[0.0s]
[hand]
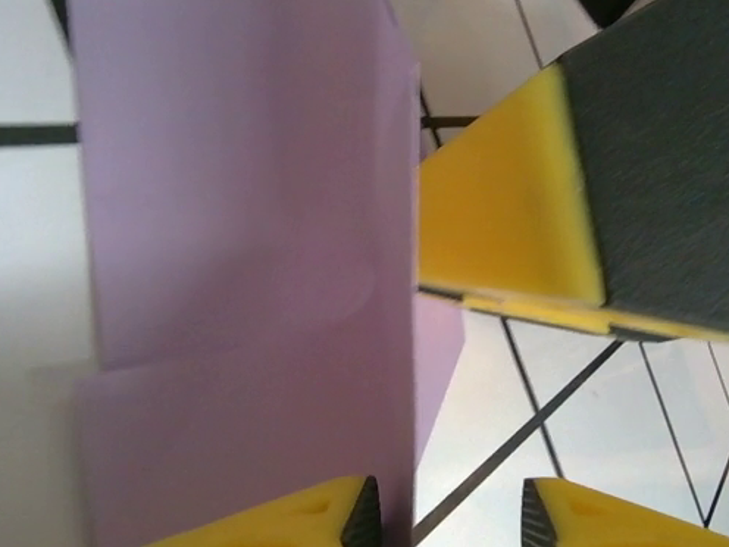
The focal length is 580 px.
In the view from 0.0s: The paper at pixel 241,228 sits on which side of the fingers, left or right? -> left
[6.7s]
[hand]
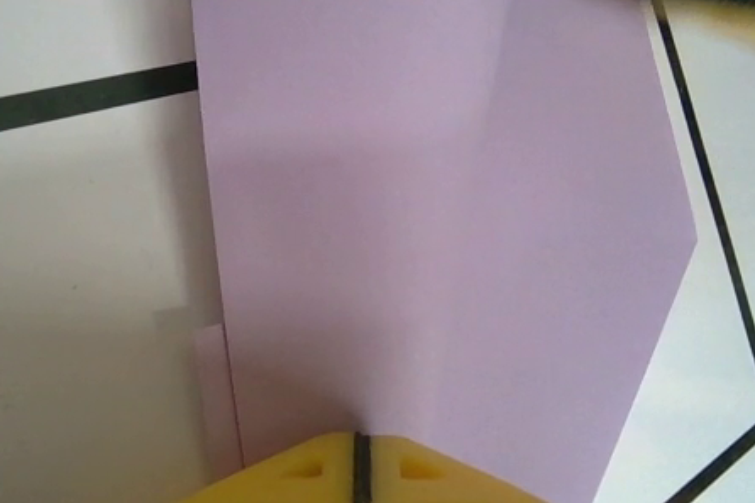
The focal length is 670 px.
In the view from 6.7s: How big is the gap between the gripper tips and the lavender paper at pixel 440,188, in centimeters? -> 4.5
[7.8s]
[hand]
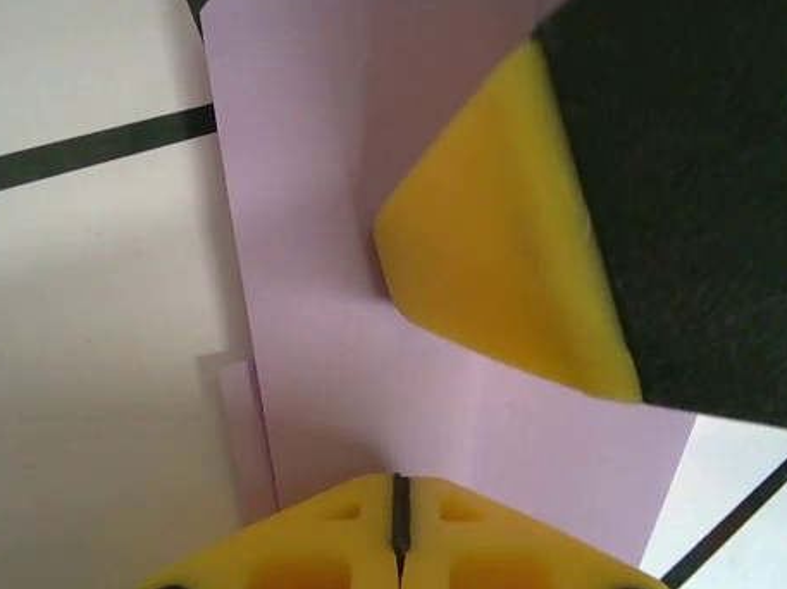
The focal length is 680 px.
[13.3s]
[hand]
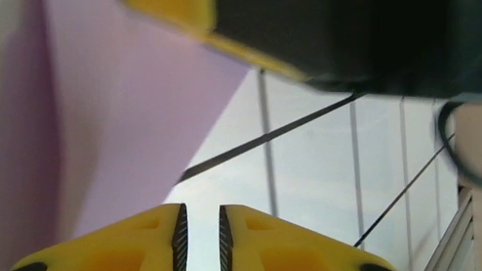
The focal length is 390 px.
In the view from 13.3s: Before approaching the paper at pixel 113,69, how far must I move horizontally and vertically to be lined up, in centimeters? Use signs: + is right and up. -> (-2.9, +1.9)
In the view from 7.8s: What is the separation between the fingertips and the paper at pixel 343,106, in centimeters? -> 5.9
